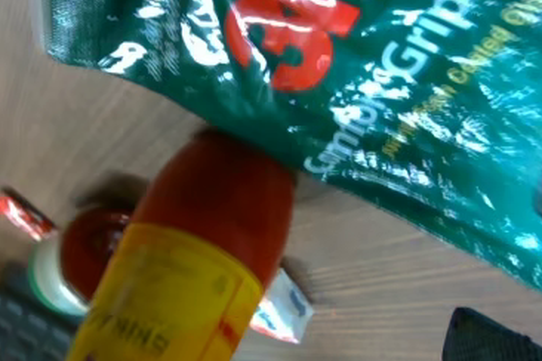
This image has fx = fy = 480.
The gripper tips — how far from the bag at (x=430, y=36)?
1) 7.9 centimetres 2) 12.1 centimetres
1) 7.9 centimetres

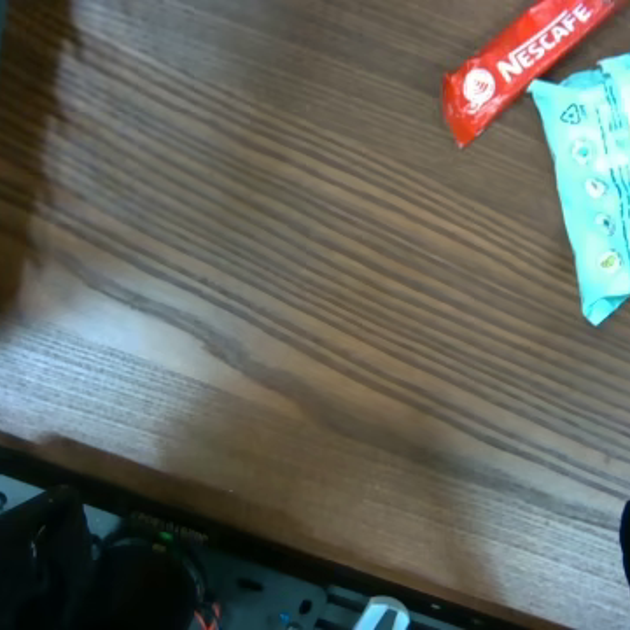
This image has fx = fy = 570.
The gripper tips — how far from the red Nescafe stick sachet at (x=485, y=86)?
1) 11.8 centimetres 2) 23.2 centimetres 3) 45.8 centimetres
2) 23.2 centimetres

